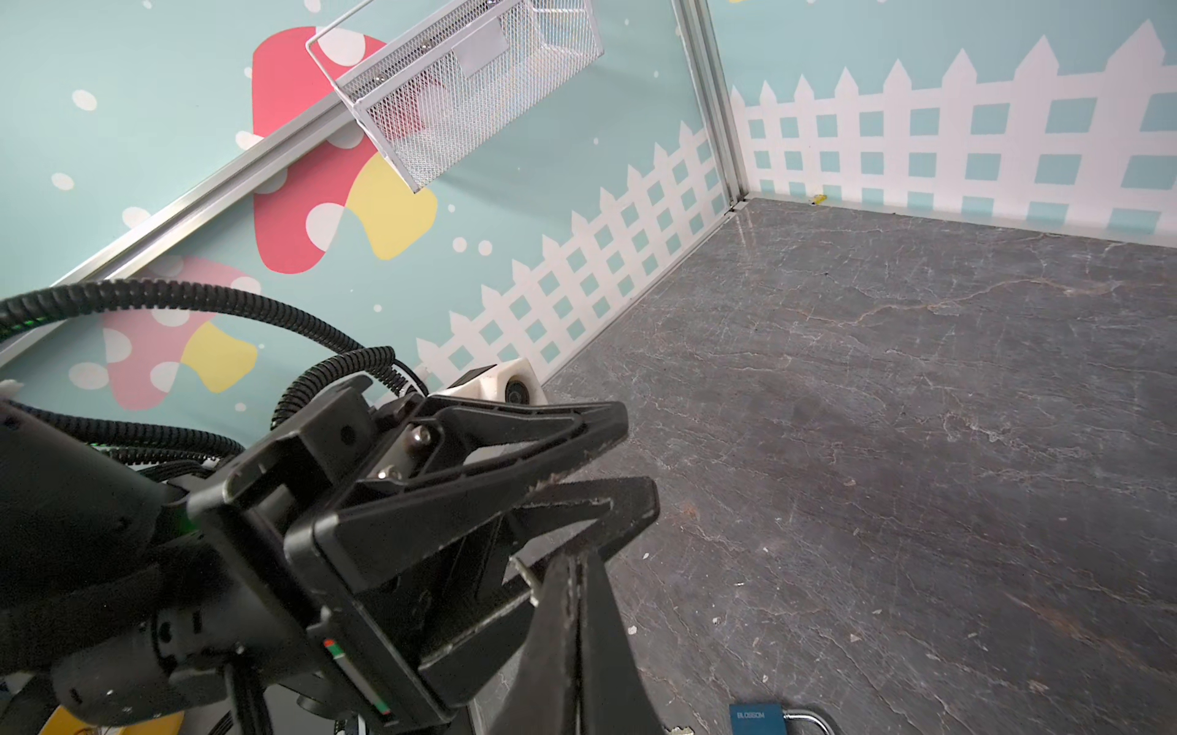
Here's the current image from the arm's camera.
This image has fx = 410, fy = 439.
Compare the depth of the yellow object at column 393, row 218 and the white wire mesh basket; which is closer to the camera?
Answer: the white wire mesh basket
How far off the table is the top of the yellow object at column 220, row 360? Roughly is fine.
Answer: 32cm
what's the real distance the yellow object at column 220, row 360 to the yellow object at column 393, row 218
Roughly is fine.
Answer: 26cm
